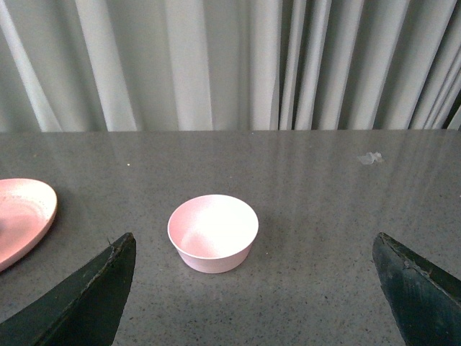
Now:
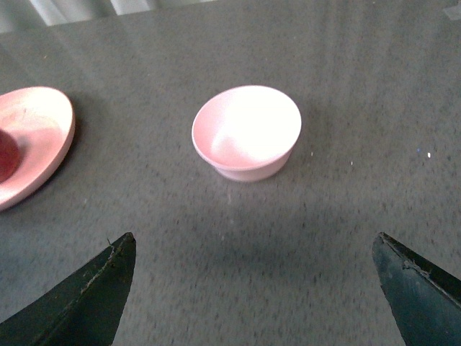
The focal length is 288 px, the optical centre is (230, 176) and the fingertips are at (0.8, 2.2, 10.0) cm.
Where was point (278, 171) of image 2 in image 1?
[238, 266]
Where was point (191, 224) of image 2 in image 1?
[156, 312]
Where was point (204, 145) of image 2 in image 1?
[177, 238]
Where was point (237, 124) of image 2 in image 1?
[206, 222]
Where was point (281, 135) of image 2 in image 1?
[242, 233]
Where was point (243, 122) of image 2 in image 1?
[211, 221]
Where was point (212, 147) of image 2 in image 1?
[183, 240]
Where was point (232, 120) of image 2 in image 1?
[202, 219]
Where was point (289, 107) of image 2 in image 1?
[249, 213]
